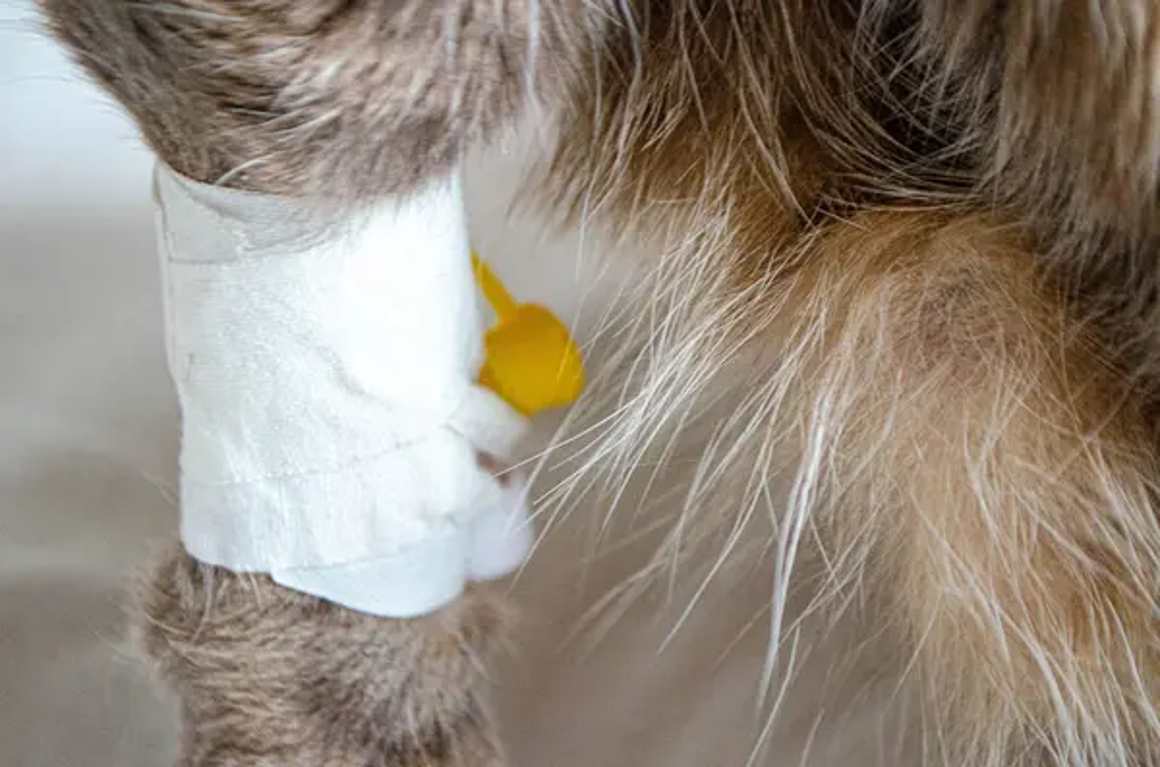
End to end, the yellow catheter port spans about 2.1 cm.
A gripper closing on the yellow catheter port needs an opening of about 1.2 cm.
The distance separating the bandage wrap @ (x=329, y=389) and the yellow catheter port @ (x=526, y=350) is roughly 3.4 cm.
